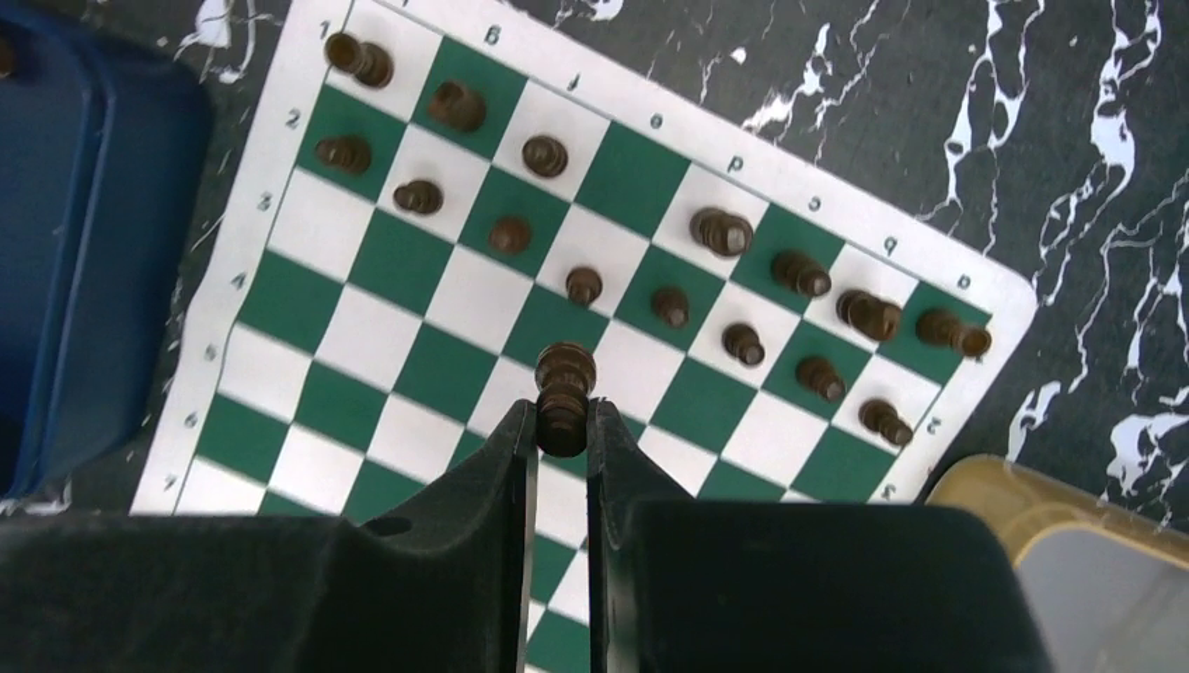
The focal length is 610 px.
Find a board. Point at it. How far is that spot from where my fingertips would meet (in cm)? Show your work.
Where the fingertips would meet: at (563, 415), depth: about 14.9 cm
Board: at (369, 325), depth: about 26.9 cm
Forward = object depth - fingertip depth = 26.9 - 14.9 = 12.0 cm
Right of the fingertips: about -9.2 cm
Down from the fingertips: about -2.5 cm
Total distance = sqrt(forward^2 + right^2 + down^2) = sqrt(12.0^2 + (-9.2)^2 + (-2.5)^2) = 15.3 cm
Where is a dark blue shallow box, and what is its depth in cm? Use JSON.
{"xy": [105, 108], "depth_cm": 19.9}
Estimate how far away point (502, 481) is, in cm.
9.2
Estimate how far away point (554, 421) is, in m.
0.14
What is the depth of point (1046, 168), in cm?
24.9
